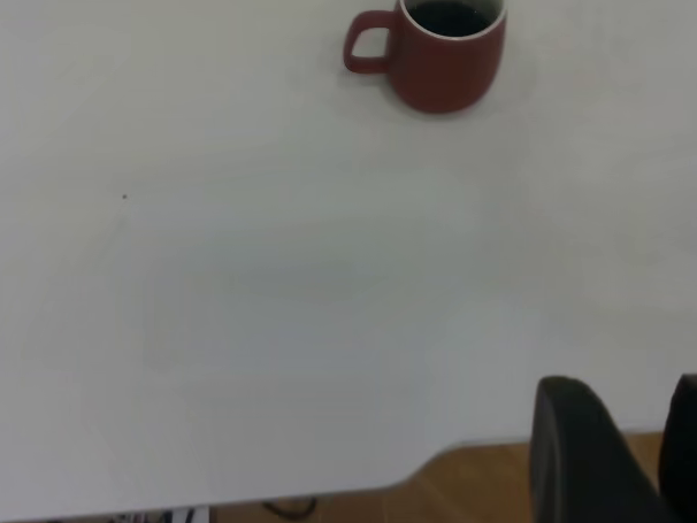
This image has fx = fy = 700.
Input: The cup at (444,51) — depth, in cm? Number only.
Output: 50.4
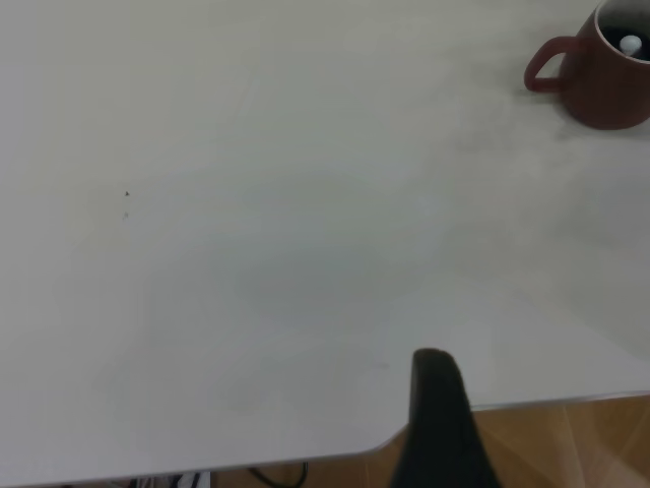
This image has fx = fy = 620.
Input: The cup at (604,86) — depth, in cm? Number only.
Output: 50.1
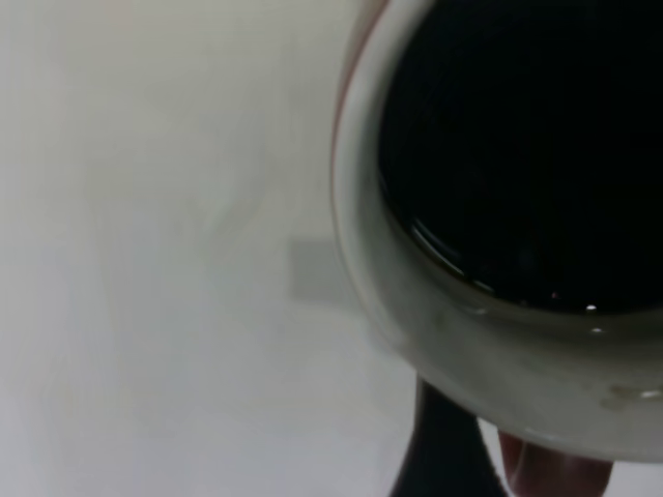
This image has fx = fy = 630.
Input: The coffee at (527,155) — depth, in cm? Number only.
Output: 16.2
